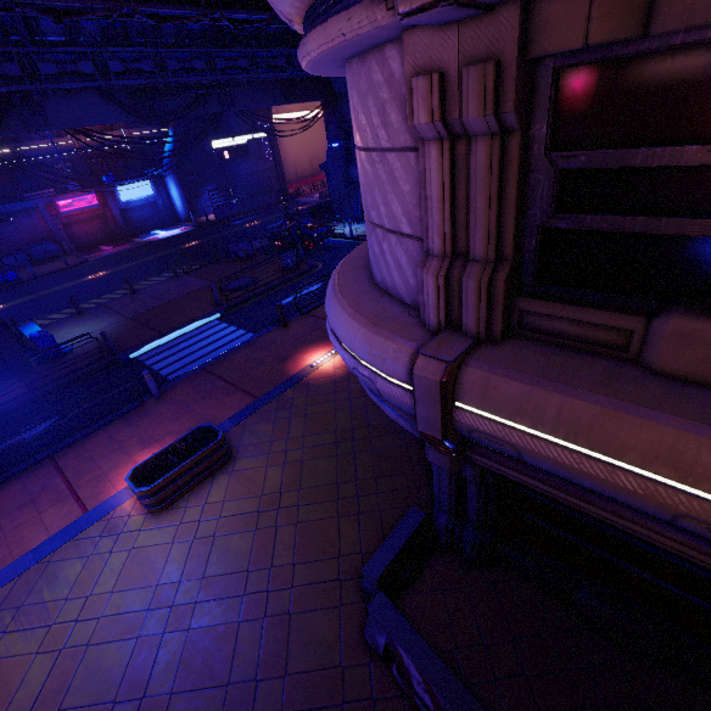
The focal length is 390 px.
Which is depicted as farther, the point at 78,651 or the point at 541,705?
the point at 78,651

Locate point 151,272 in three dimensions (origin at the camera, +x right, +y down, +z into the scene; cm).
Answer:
(-1408, -579, 2734)

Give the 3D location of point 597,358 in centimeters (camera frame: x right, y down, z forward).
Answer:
(247, 3, 391)

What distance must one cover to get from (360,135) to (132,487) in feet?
27.7

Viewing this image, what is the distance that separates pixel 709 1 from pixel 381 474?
8.46 m

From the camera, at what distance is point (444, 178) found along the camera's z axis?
400cm

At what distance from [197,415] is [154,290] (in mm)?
14311

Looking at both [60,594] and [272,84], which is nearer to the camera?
[60,594]

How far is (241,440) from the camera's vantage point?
1078 cm

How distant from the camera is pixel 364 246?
8.39m

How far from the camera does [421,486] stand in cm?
858

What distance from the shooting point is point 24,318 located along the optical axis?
74.6 feet

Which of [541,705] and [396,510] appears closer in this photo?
[541,705]

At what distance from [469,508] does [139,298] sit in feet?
71.8

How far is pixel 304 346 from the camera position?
14.8 metres

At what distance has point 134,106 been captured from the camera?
66.7 feet

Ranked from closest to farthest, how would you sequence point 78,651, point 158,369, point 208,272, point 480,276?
1. point 480,276
2. point 78,651
3. point 158,369
4. point 208,272

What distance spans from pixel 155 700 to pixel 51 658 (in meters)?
2.26

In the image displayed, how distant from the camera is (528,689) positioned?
5406 millimetres

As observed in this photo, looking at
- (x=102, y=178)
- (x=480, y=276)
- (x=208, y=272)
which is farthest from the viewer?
(x=102, y=178)

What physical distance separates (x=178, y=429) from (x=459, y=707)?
9713 millimetres

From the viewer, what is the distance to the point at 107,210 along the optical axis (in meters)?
38.0

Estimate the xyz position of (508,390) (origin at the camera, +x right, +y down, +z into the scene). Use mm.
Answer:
(1552, 350, 3910)
